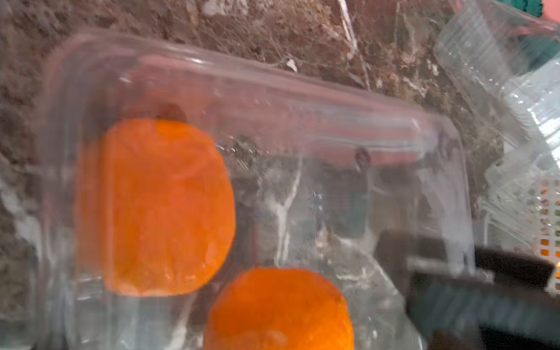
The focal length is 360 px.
Please give distance of the surface at 52,154 from the surface at 276,34. Reply in plain English.

The distance separating the surface at 52,154 and the surface at 276,34 is roughly 13.3 cm.

For my depth test, please say which of the surface at 276,34 and the surface at 52,154 is the farther object. Reply in plain English.

Of the two, the surface at 276,34 and the surface at 52,154, the farther is the surface at 276,34.

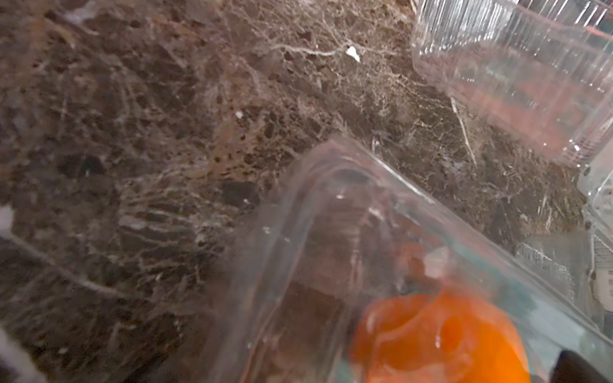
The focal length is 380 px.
Please give distance of the surface at 604,257 from the surface at 76,310. Reply in plain English.

The distance separating the surface at 604,257 and the surface at 76,310 is roughly 48.9 cm.

For my depth test, please say which of the surface at 94,188 and the surface at 377,11 is the farther object. Reply in plain English.

Of the two, the surface at 94,188 and the surface at 377,11, the farther is the surface at 377,11.

